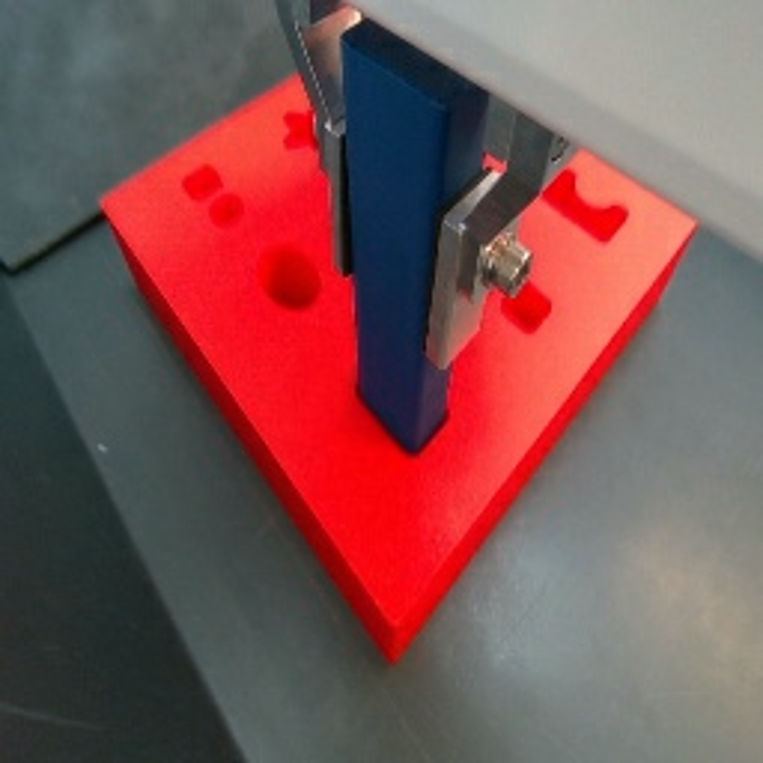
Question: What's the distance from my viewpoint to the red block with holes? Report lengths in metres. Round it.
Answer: 0.23 m.

